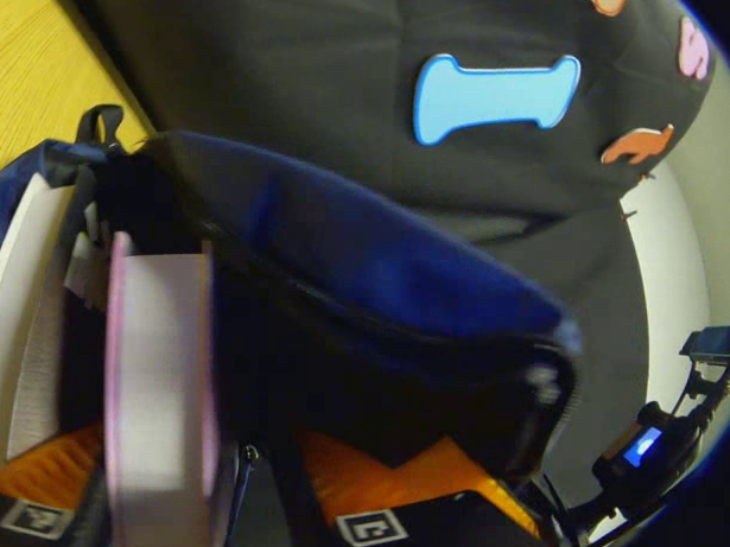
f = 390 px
Tell me: the surface at (x=381, y=481) or the surface at (x=107, y=497), which is nearer the camera? Reply in plain English.
=> Should be the surface at (x=107, y=497).
How far does the surface at (x=306, y=511) lie from the point of view of this shot? Reply in plain English.
=> I'd estimate 7.7 cm.
Guess how far the surface at (x=443, y=508) is from the lens. Reply in plain English.
=> I'd estimate 7.1 cm.
If I'm looking through this camera, how far away is the surface at (x=365, y=504)? Reply in plain English.
=> Close to 7.8 cm.
Tell me the distance from the viewpoint to the surface at (x=420, y=475). Reply in plain English.
=> Looks like 9.1 cm.
Estimate, in the real 3D scene, the distance from the surface at (x=420, y=475) to the surface at (x=365, y=504). Reply in plain English.
=> About 1.9 cm apart.
how far is the surface at (x=107, y=497) from the surface at (x=306, y=511) in real life
Reply in plain English.
=> I'd say 4.9 cm.
